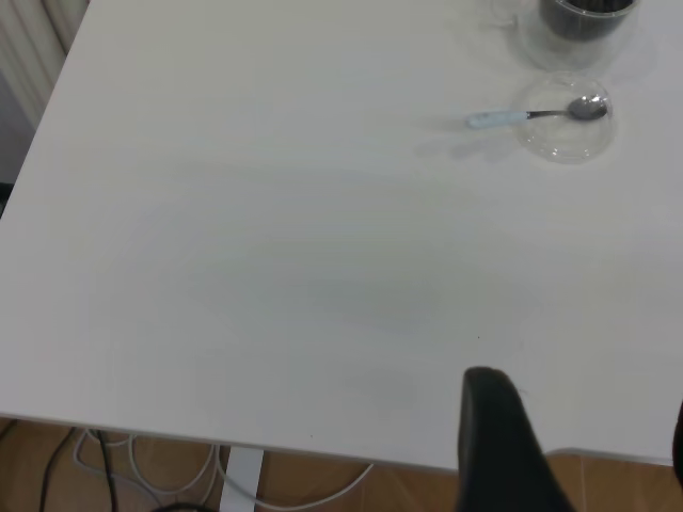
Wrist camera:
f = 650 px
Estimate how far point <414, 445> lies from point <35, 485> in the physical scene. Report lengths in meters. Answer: 1.161 m
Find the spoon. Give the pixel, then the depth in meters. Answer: <496, 118>, 0.573 m
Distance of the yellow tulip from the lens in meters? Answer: not in this picture
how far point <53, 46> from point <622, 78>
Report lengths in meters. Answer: 0.605 m
